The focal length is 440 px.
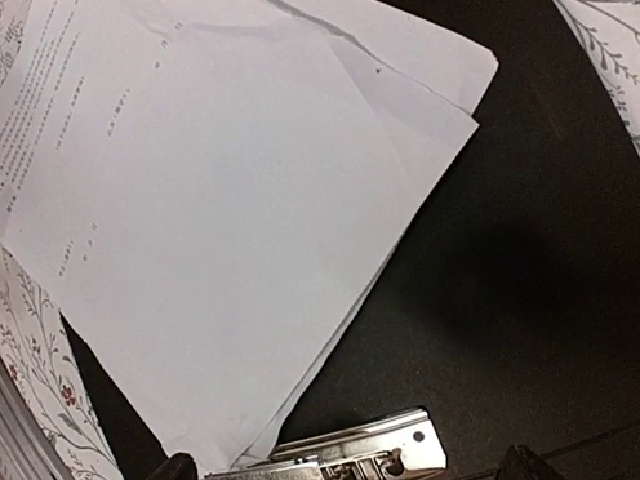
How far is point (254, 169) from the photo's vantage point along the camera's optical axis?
0.172 meters

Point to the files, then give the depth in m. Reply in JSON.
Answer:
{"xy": [213, 176], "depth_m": 0.182}

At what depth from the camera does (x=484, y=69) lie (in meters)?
0.134

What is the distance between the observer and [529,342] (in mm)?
133

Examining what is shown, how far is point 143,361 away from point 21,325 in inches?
6.06

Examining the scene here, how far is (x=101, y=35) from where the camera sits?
21.2 cm

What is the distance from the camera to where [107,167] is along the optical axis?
0.705 feet

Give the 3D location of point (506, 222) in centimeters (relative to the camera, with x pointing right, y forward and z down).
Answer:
(6.1, 13.5, -0.6)

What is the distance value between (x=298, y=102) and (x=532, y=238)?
97 mm

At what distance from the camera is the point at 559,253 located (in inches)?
5.05

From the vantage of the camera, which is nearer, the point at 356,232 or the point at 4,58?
the point at 356,232

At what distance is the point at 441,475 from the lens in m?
0.146

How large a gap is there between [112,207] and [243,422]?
0.129m

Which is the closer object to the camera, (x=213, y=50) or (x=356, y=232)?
(x=356, y=232)

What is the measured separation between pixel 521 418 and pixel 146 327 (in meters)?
0.179

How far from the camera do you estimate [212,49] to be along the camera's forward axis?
177 millimetres

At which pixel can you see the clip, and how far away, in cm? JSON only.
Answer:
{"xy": [328, 461], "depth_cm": 16.6}

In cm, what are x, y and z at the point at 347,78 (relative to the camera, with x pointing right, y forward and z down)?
(1.0, 15.2, -5.9)

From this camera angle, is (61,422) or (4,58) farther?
(4,58)
